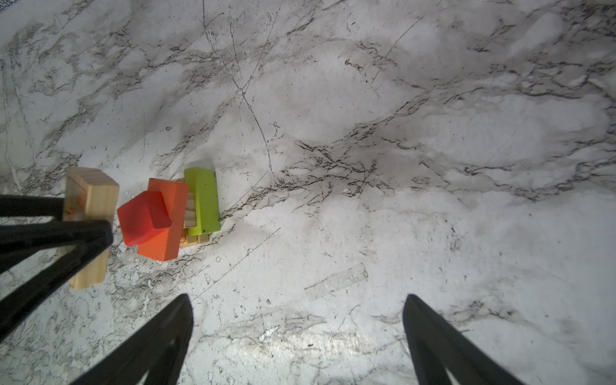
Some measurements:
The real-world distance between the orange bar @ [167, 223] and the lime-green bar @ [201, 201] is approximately 3.9 cm.
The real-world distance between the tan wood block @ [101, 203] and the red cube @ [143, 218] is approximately 4.3 cm.
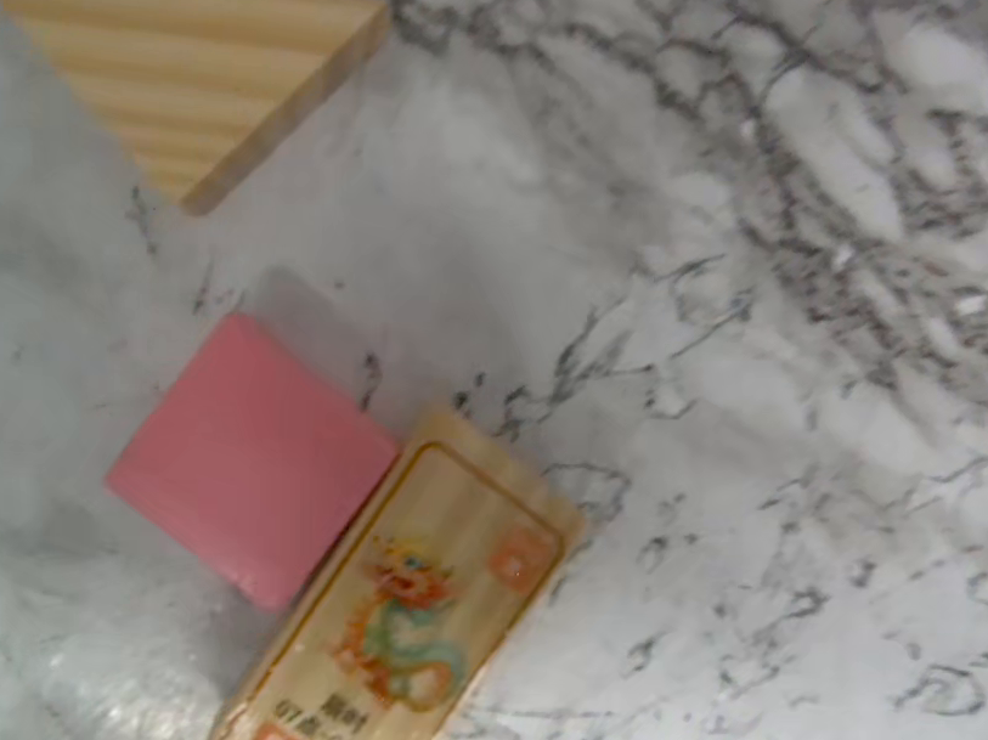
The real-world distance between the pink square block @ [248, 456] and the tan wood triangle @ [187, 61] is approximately 5.0 cm.
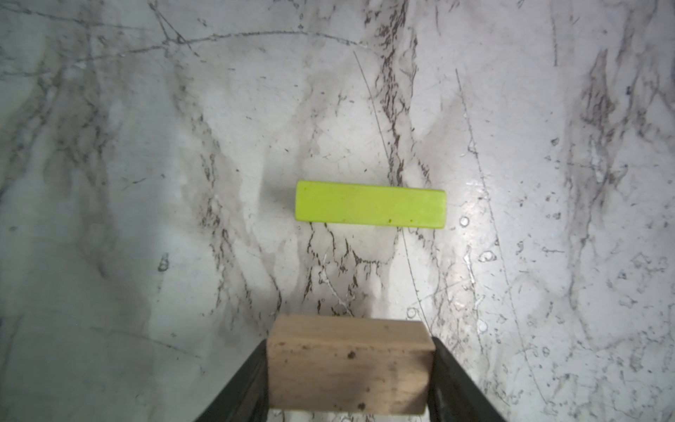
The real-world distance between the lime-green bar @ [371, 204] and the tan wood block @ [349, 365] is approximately 5.5 cm.
